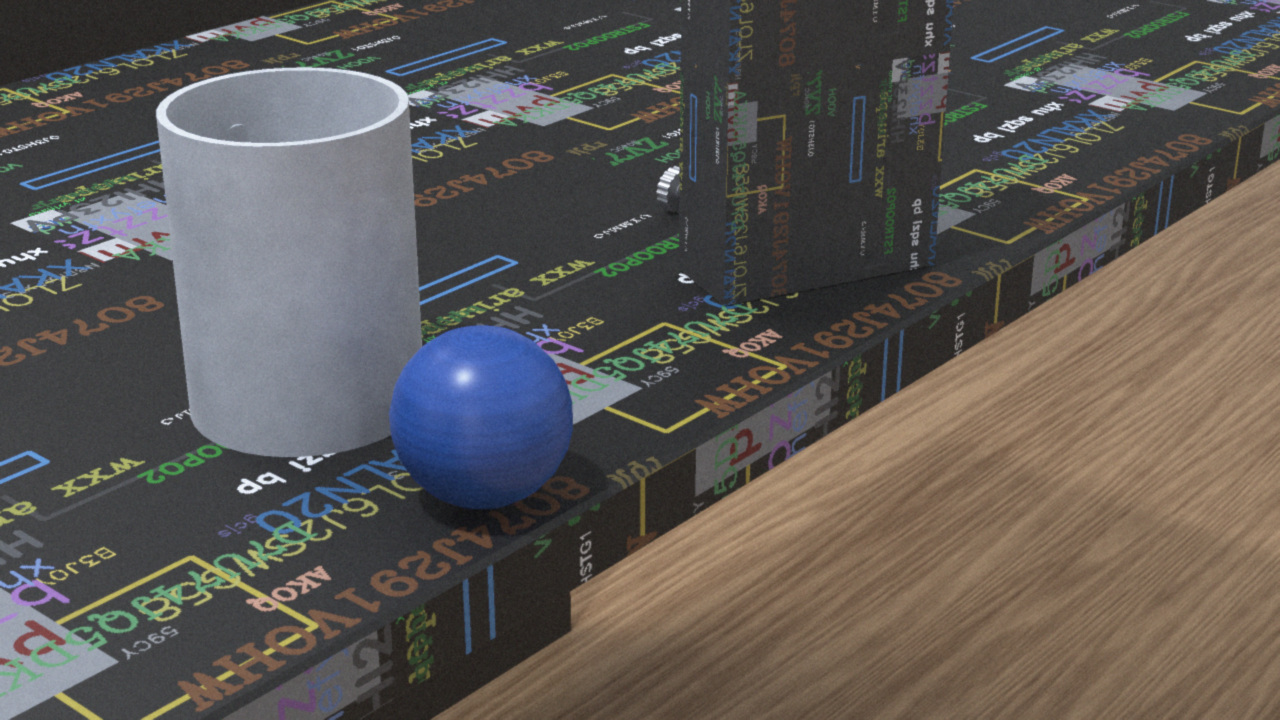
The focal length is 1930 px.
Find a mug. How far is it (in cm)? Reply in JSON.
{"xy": [292, 255], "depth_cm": 60.4}
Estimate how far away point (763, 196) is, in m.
0.729
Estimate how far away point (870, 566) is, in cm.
196.2
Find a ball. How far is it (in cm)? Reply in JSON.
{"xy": [481, 417], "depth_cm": 57.0}
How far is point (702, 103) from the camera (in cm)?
72.6
